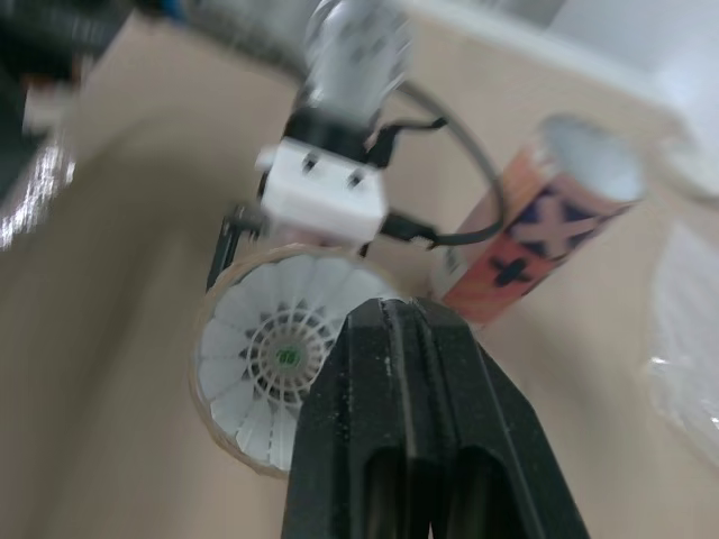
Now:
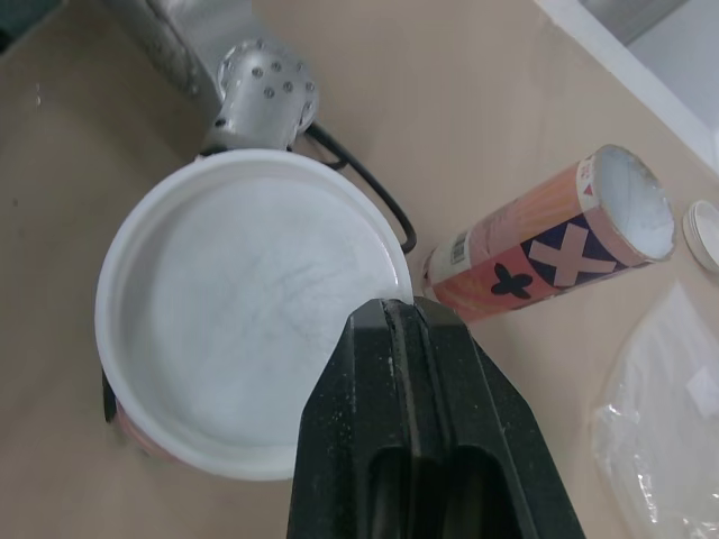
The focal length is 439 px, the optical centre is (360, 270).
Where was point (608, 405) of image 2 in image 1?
[653, 359]
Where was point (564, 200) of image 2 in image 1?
[527, 177]
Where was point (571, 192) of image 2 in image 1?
[531, 168]
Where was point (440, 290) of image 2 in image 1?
[449, 300]
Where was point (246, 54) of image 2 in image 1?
moved
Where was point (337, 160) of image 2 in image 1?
hidden
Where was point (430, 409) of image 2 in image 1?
on the gripper
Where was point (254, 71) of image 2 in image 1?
moved
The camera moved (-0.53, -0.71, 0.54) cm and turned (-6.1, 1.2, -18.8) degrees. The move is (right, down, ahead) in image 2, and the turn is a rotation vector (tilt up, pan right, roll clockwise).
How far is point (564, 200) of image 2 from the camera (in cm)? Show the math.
In image 1: (527, 177)
Lens distortion: small
Corrected for the turn = (527, 177) rotated by (6.1, -1.2, 18.8) degrees = (549, 188)
Disparity in x = 549 - 564 = -15 px
Pixels from centre = 549 - 360 = 189 px
Depth = (focal length * move right - pixels from centre * move ahead) / disparity = (439 * (-0.53) - 189 * 0.54) / (-15) = (-232.67 - 102.06) / (-15) = -334.73 / (-15) = 22.3 cm
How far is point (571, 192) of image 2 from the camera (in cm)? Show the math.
In image 1: (531, 168)
Lens distortion: small
Corrected for the turn = (531, 168) rotated by (6.1, -1.2, 18.8) degrees = (556, 180)
Disparity in x = 556 - 571 = -15 px
Pixels from centre = 556 - 360 = 196 px
Depth = (focal length * move right - pixels from centre * move ahead) / disparity = (439 * (-0.53) - 196 * 0.54) / (-15) = (-232.67 - 105.84) / (-15) = -338.51 / (-15) = 22.6 cm
